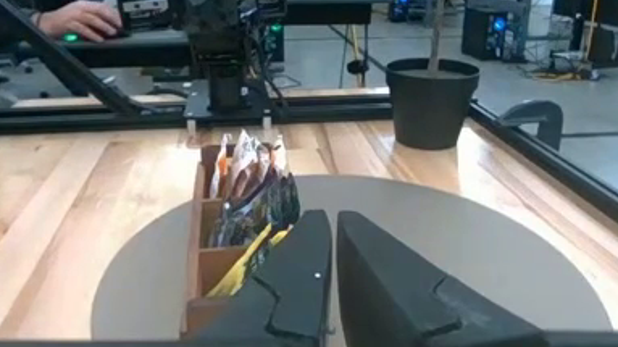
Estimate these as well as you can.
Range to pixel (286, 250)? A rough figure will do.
8 centimetres
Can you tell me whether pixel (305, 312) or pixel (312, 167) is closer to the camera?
pixel (305, 312)
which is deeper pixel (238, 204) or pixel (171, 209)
pixel (171, 209)
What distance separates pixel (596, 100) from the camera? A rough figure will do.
375 centimetres
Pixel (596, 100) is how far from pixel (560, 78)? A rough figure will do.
60 centimetres
